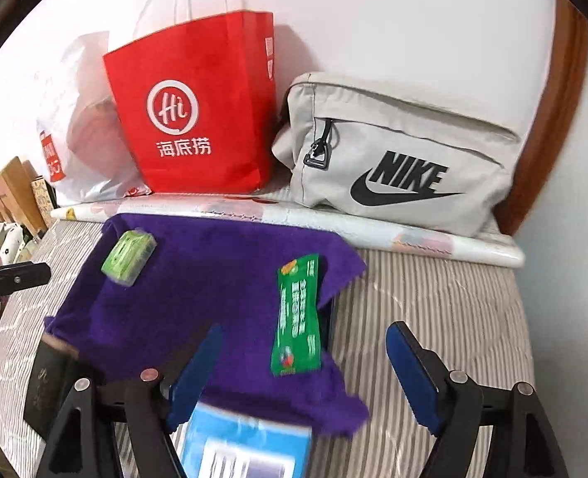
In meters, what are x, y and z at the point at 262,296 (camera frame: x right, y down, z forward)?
(-0.035, 0.062, 0.274)

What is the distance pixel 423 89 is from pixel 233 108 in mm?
295

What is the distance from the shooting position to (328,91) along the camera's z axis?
0.893 feet

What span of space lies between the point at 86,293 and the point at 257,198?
0.293 m

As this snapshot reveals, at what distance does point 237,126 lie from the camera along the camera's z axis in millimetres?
307

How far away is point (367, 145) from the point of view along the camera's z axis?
0.276m

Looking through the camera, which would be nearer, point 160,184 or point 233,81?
point 233,81

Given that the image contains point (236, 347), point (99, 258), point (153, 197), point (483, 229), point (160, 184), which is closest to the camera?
point (236, 347)

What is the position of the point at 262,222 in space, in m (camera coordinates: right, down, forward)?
(-0.038, -0.020, 0.307)

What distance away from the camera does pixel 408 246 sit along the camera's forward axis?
294 millimetres

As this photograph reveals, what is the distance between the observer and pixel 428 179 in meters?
0.271

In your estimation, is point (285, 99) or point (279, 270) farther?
point (285, 99)

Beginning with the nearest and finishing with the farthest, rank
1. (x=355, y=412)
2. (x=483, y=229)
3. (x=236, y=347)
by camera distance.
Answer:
1. (x=355, y=412)
2. (x=236, y=347)
3. (x=483, y=229)

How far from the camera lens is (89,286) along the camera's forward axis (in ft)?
0.860

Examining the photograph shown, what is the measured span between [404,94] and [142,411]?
346mm

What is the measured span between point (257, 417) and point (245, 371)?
2.78 inches

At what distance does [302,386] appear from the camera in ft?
0.649

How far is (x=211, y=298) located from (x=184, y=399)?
214 millimetres

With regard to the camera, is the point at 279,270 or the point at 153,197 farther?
the point at 153,197

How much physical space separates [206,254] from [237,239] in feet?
0.152

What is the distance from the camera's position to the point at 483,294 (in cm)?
26.8

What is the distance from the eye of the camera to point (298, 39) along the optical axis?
301mm

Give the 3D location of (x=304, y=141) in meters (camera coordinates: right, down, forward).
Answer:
(0.013, -0.127, 0.317)
